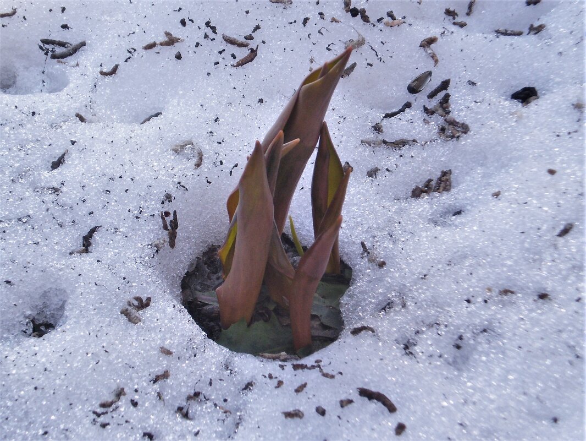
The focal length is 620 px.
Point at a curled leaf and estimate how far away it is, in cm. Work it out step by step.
Pixel: (248, 244)
Endpoints: (236, 322), (258, 146)
Span in the image = √((258 - 236)² + (322 - 146)²) = 177 px
Physical span ≈ 6.7 cm
Depth = focal length × physical span / span in the image = 620 × 6.7 / 177 = 23.5 cm
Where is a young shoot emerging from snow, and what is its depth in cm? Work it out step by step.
Pixel: (272, 210)
Endpoints: (249, 322), (349, 47)
Span in the image = √((349 - 249)² + (322 - 47)²) = 293 px
Physical span ≈ 11.1 cm
Depth = focal length × physical span / span in the image = 620 × 11.1 / 293 = 23.5 cm
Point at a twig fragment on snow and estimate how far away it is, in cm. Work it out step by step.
Pixel: (68, 51)
Endpoints: (51, 58), (85, 43)
Span in the image = √((85 - 51)² + (58 - 43)²) = 37 px
Physical span ≈ 2.1 cm
Depth = focal length × physical span / span in the image = 620 × 2.1 / 37 = 35.2 cm
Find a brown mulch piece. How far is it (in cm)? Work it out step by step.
Pixel: (378, 398)
Endpoints: (358, 388), (396, 408)
Span in the image = √((396 - 358)² + (408 - 388)²) = 43 px
Physical span ≈ 1.6 cm
Depth = focal length × physical span / span in the image = 620 × 1.6 / 43 = 23.1 cm
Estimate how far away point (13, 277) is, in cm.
26.4
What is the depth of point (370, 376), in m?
0.243
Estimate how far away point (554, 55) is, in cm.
33.1
